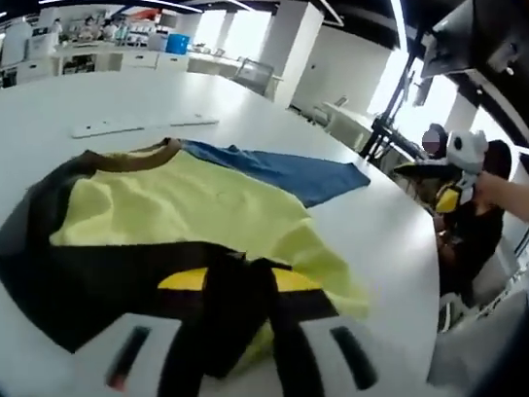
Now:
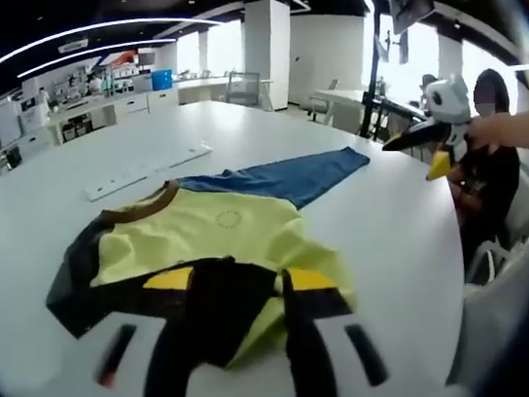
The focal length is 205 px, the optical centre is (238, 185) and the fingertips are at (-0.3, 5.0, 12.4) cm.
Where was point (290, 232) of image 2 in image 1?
[305, 232]
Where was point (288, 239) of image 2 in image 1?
[301, 239]
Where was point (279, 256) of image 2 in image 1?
[290, 255]
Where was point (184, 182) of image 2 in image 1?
[186, 144]
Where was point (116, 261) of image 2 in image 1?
[88, 216]
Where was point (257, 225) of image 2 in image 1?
[262, 214]
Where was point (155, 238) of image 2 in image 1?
[142, 199]
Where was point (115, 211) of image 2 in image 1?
[101, 155]
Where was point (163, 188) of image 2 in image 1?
[161, 144]
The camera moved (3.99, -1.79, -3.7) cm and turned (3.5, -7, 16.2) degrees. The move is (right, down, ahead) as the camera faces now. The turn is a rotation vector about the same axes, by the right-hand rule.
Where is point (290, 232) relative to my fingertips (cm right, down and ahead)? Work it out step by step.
In image 1: (305, 232)
Lens distortion: small
With the camera's turn undone = (305, 232) rotated by (-3.5, 7, -16.2) degrees = (348, 222)
Shift in x = 348 − 290 = 58 px
Pixels from centre = 348 − 238 = 110 px
Depth = (focal length × move right − pixels from centre × move ahead) / shift = (205 × 3.99 − 110 × (-3.7)) / 58 = (817.95 − (-407)) / 58 = 1224.95 / 58 = 21.1 cm
Right of the camera ≈ 5.6 cm
Down from the camera ≈ 5.0 cm
Offset = (right, down, depth) − fingertips = (5.6, 5.0, 21.1) − (-0.3, 5.0, 12.4) = (5.9, 0.0, 8.7) cm
Would the fingertips close on that exact spot? no
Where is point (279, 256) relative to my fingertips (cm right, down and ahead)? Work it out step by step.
In image 1: (290, 255)
Lens distortion: small
With the camera's turn undone = (290, 255) rotated by (-3.5, 7, -16.2) degrees = (340, 250)
Shift in x = 340 − 279 = 61 px
Pixels from centre = 340 − 238 = 102 px
Depth = (focal length × move right − pixels from centre × move ahead) / shift = (205 × 3.99 − 102 × (-3.7)) / 61 = (817.95 − (-377.4)) / 61 = 1195.35 / 61 = 19.6 cm
Right of the camera ≈ 4.2 cm
Down from the camera ≈ 7.2 cm
Offset = (right, down, depth) − fingertips = (4.2, 7.2, 19.6) − (-0.3, 5.0, 12.4) = (4.5, 2.2, 7.2) cm
Would the fingertips close on that exact spot? no
